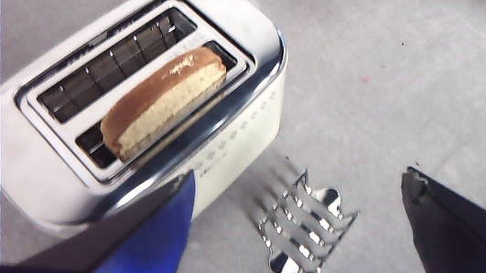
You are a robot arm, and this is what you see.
What forward advance puts the fingertips level with the toaster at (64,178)?
A. 0.155m
B. 0.282m
-> A
To get my fingers lined up with the toaster, which way and how far do I move sideways?
A. left by 0.175m
B. right by 0.175m
-> A
Sideways, where's the bread compared to the fingertips?
A. right by 0.108m
B. left by 0.108m
-> B
Along the gripper's pointing direction, how far is the fingertip plane from the bread?
A. 0.151m
B. 0.278m
C. 0.512m
D. 0.942m
-> A
